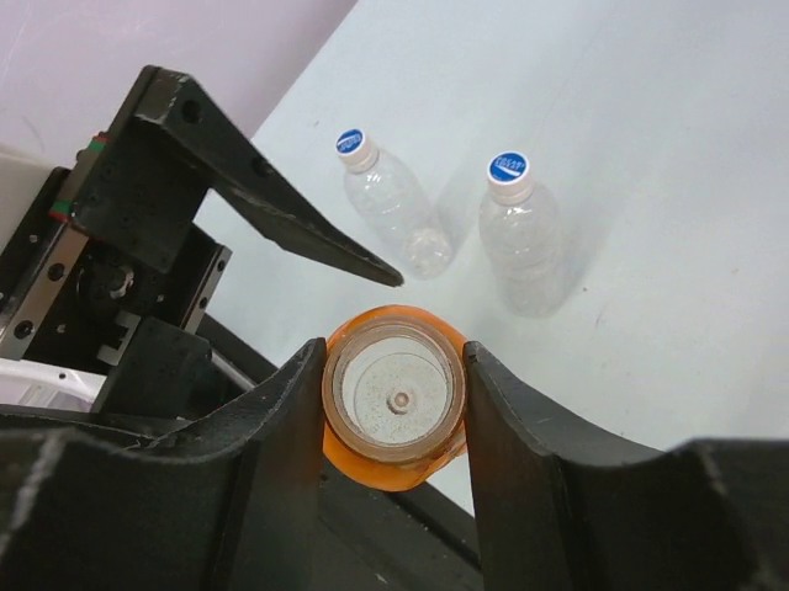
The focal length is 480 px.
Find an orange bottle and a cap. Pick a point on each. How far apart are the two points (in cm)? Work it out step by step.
Orange bottle: at (396, 374), depth: about 14.3 cm
Cap: at (511, 181), depth: about 32.2 cm
Gap in the image plane: about 12.6 cm
Depth gap = 32.2 - 14.3 = 17.9 cm
Total distance = sqrt(gap in the image plane^2 + depth gap^2) = sqrt(12.6^2 + 17.9^2) = 21.9 cm
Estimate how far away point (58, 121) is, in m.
0.619
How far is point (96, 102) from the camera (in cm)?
64.3
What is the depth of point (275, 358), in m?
0.594
